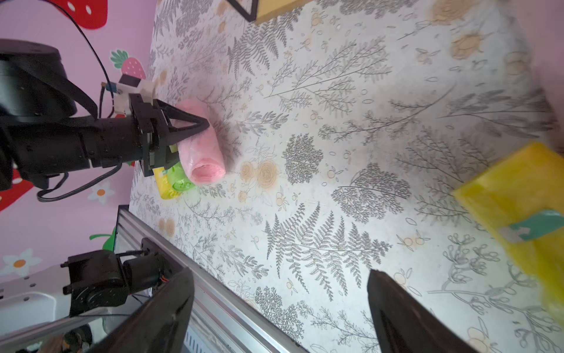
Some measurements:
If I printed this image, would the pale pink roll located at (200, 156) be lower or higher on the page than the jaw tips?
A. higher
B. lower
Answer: A
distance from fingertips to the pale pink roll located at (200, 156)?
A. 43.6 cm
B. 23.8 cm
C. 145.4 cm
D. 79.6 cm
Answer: B
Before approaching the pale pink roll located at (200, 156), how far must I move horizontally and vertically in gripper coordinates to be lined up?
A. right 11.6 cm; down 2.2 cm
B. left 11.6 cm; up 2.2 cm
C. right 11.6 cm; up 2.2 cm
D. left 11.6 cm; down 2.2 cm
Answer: D
